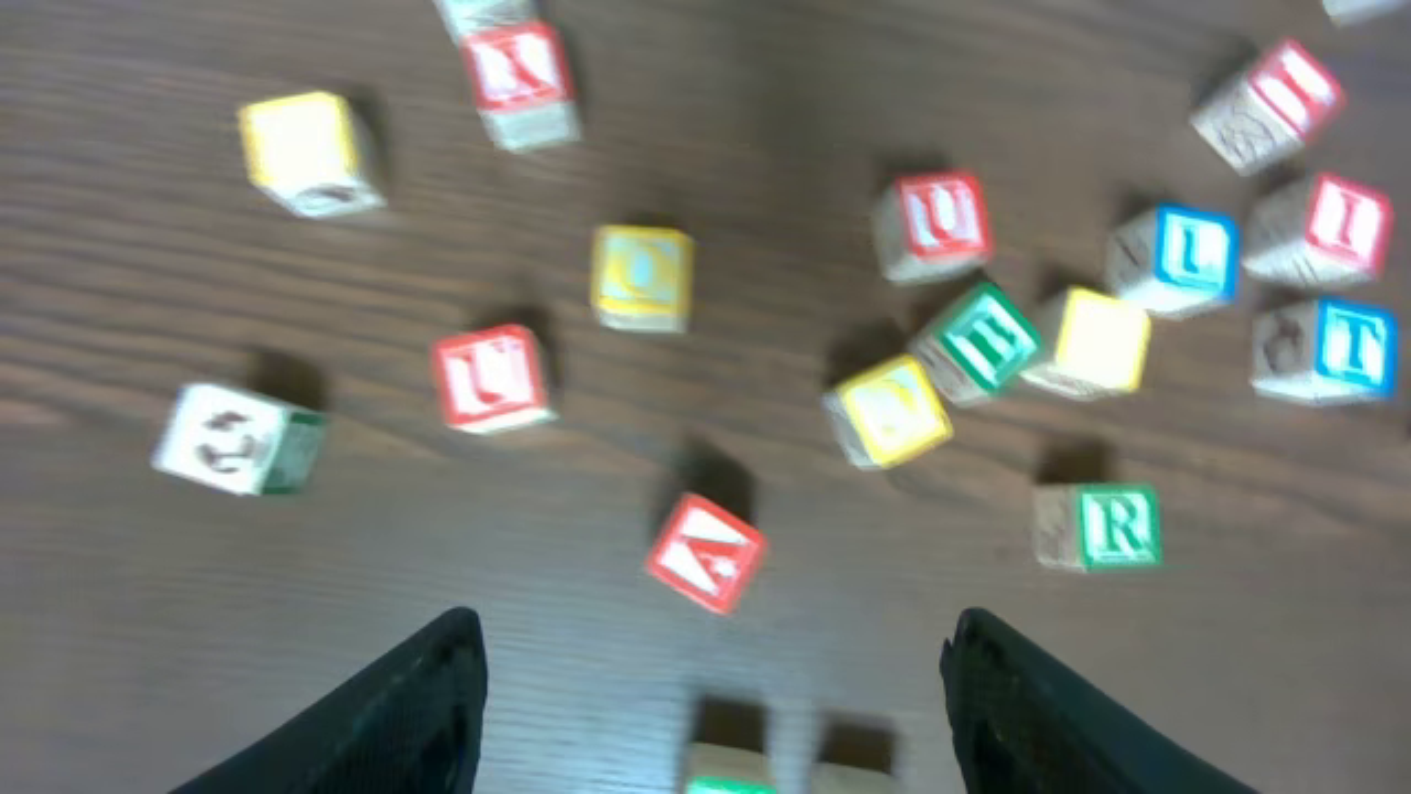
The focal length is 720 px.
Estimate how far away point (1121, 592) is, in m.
0.277
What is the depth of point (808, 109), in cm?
29.2
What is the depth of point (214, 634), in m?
0.252
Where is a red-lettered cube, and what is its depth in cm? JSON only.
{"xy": [488, 362], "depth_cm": 24.0}
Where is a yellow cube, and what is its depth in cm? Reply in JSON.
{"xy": [640, 252], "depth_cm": 24.8}
